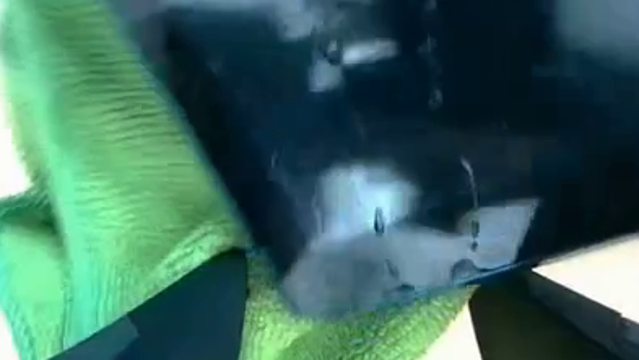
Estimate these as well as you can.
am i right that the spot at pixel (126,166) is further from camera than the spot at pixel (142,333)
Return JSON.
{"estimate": true}
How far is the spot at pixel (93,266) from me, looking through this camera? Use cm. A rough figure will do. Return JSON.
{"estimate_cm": 11}
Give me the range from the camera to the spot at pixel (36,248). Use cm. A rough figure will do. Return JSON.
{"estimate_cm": 12}
